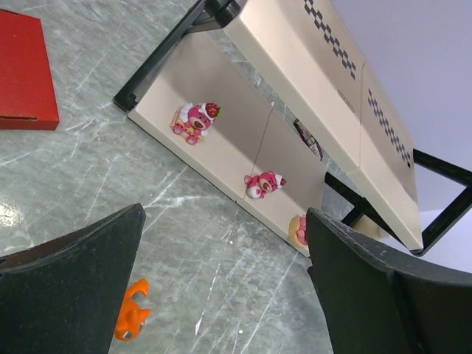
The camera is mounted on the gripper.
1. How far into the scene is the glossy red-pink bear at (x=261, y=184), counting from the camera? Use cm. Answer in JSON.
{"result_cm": 49.1}
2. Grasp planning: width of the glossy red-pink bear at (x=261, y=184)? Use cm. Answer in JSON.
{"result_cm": 3.4}
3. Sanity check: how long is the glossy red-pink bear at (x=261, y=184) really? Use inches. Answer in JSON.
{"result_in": 2.6}
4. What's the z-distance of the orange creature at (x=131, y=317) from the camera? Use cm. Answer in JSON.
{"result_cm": 29.8}
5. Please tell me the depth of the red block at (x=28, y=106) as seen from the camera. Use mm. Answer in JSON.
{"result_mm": 306}
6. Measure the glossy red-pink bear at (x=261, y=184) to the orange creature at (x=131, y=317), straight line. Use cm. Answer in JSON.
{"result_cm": 28.0}
